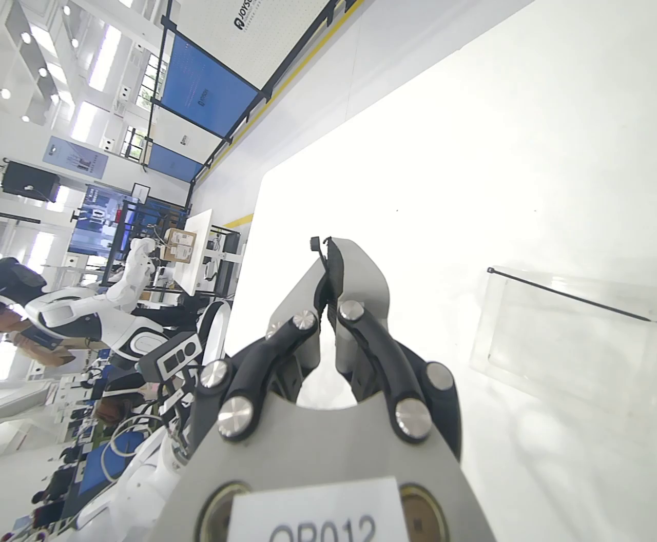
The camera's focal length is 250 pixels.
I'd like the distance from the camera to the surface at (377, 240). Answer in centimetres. 35.8 cm
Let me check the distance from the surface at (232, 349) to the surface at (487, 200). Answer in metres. 0.697 m
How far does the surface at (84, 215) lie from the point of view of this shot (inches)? 161.6 in
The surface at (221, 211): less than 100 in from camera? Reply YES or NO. NO
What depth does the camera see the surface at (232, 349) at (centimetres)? 66.5 cm
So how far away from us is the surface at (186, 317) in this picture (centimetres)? 267.2 cm
